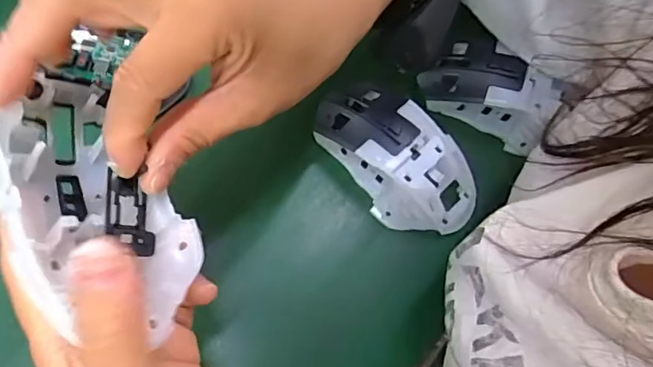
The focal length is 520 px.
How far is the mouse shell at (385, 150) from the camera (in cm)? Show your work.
Endpoints: (345, 87), (457, 232)
Real span ~ 11.5 cm
Apparent span = sqrt((457 - 345)**2 + (232 - 87)**2) = 183 px
Depth = focal length * real span / apparent span = 520 * 11.5 / 183 = 32.7 cm
